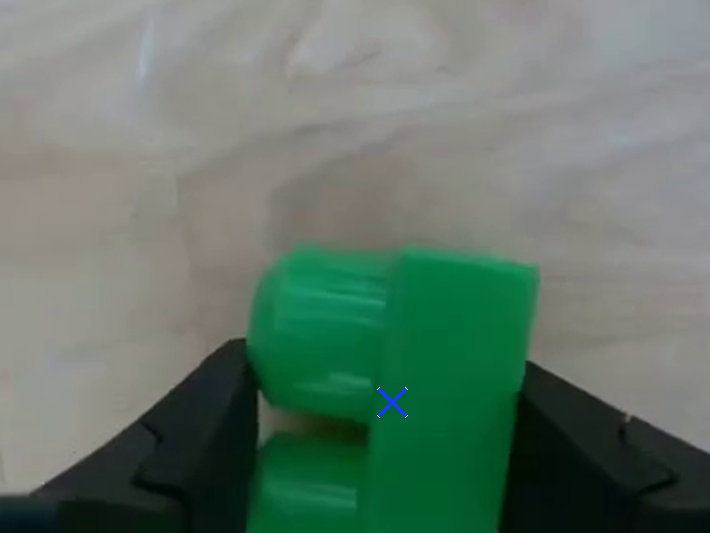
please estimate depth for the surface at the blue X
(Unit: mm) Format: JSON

{"result_mm": 89}

